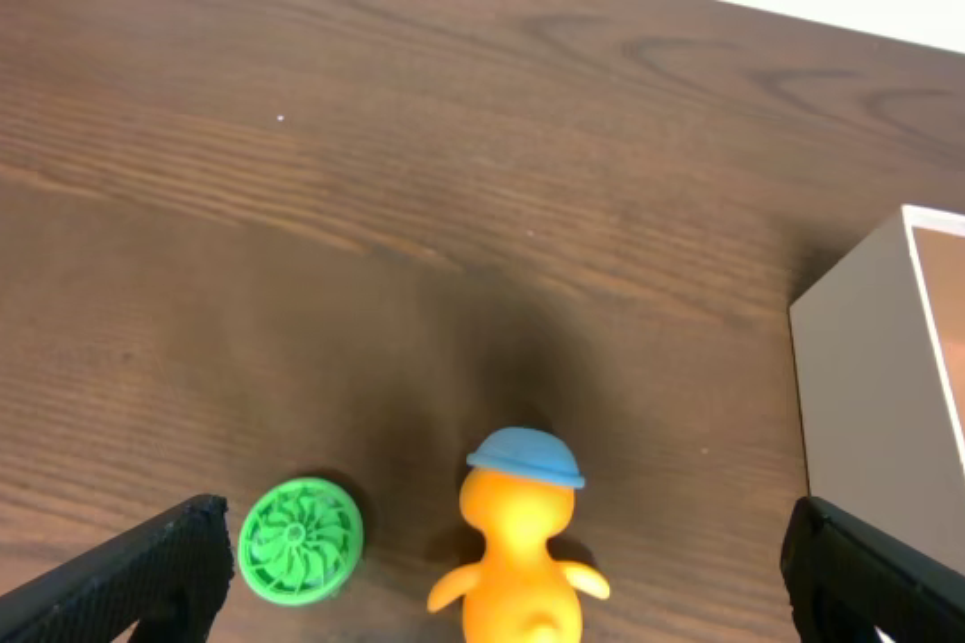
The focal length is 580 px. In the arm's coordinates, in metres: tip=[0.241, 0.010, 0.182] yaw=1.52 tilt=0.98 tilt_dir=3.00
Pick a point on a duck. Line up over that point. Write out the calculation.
Duck: at (517, 588)
Spot straight below the gripper: (441, 603)
Gap right in the picture ≈ 0.029 m
Gap up in the picture ≈ 0.005 m
Picture right, in the arm's axes = (cos(yaw), sin(yaw)) = (cos(1.52), sin(1.52)) = (0.051, 0.999)
Picture up, in the arm's axes = (-sin(yaw), cos(yaw)) = (-0.999, 0.051)
Move = gap right · picture right + gap up · picture up = 0.029 · (0.051, 0.999) + 0.005 · (-0.999, 0.051) = (-0.004, 0.029) m
Target = tip + move = (0.241, 0.010) + (-0.004, 0.029) = (0.237, 0.039) m
Length of the move = √((-0.004)² + 0.029²) = 0.029 m
Already lined up (within 0.02 m)? 0.029 ≥ 0.02, so no
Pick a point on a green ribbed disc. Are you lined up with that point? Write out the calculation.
Green ribbed disc: at (302, 533)
Spot straight below the gripper: (441, 603)
Gap right in the picture ≈ -0.060 m
Gap up in the picture ≈ 0.027 m
Picture right, in the arm's axes = (cos(yaw), sin(yaw)) = (cos(1.52), sin(1.52)) = (0.051, 0.999)
Picture up, in the arm's axes = (-sin(yaw), cos(yaw)) = (-0.999, 0.051)
Move = gap right · picture right + gap up · picture up = -0.060 · (0.051, 0.999) + 0.027 · (-0.999, 0.051) = (-0.030, -0.059) m
Target = tip + move = (0.241, 0.010) + (-0.030, -0.059) = (0.211, -0.049) m
Length of the move = √((-0.030)² + (-0.059)²) = 0.066 m
Lined up (within 0.02 m)? 0.066 ≥ 0.02, so no
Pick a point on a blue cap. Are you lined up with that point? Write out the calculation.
Blue cap: at (520, 452)
Spot straight below the gripper: (441, 603)
Gap right in the picture ≈ 0.030 m
Gap up in the picture ≈ 0.060 m
Picture right, in the arm's axes = (cos(yaw), sin(yaw)) = (cos(1.52), sin(1.52)) = (0.051, 0.999)
Picture up, in the arm's axes = (-sin(yaw), cos(yaw)) = (-0.999, 0.051)
Move = gap right · picture right + gap up · picture up = 0.030 · (0.051, 0.999) + 0.060 · (-0.999, 0.051) = (-0.058, 0.033) m
Target = tip + move = (0.241, 0.010) + (-0.058, 0.033) = (0.183, 0.043) m
Length of the move = √((-0.058)² + 0.033²) = 0.067 m
Lined up (within 0.02 m)? 0.067 ≥ 0.02, so no
